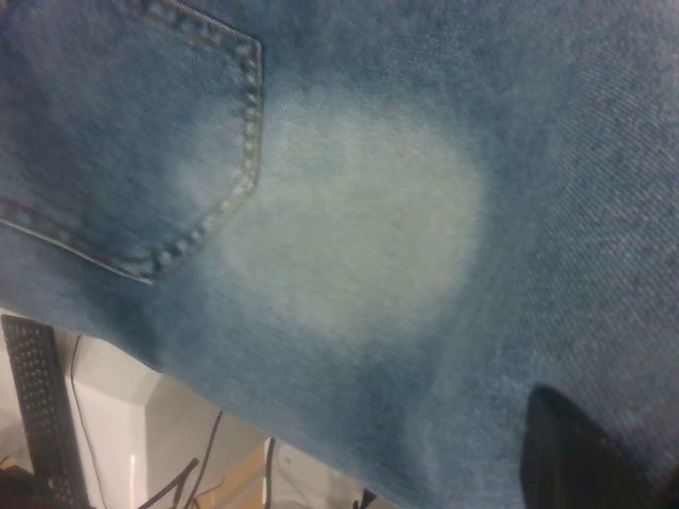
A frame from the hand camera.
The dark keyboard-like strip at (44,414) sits 119 centimeters from the camera.
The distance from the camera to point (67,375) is 119 centimeters.
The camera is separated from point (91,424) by 116 centimeters.
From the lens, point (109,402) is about 115 centimeters away.
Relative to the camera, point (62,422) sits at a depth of 119 centimeters.
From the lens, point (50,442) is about 120 centimeters away.
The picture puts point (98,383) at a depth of 116 centimeters.
